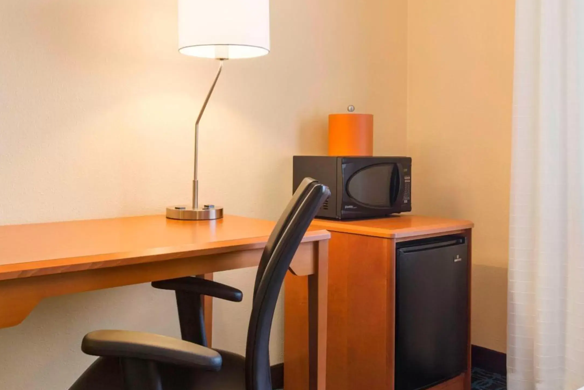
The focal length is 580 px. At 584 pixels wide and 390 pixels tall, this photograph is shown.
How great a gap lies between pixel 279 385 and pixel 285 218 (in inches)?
56.4

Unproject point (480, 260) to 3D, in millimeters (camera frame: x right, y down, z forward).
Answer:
(871, 298, 2783)

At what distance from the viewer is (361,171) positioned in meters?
2.33

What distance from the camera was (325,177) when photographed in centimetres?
232

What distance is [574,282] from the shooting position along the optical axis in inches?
87.0

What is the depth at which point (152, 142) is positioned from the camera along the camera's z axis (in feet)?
6.93

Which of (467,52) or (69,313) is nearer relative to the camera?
(69,313)

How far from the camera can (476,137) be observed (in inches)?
109

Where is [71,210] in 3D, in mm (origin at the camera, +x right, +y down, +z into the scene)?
(-744, 53, 1941)

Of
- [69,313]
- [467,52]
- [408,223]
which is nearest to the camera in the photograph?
[69,313]

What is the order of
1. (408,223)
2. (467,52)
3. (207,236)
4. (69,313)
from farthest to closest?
(467,52)
(408,223)
(69,313)
(207,236)

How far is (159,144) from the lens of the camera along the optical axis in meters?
2.13

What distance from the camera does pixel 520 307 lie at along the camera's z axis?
7.77 ft

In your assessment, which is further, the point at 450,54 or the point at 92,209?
the point at 450,54

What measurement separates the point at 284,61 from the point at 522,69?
0.96 meters

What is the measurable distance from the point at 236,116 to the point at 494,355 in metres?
1.58

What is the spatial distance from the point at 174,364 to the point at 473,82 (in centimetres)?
215

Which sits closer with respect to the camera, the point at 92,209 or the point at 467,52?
the point at 92,209

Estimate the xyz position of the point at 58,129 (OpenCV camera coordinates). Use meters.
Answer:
(-0.77, -0.22, 1.89)

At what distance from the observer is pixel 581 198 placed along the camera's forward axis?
219 centimetres

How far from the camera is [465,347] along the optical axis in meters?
2.42

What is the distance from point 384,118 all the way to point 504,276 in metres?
0.92

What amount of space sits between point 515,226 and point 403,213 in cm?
55
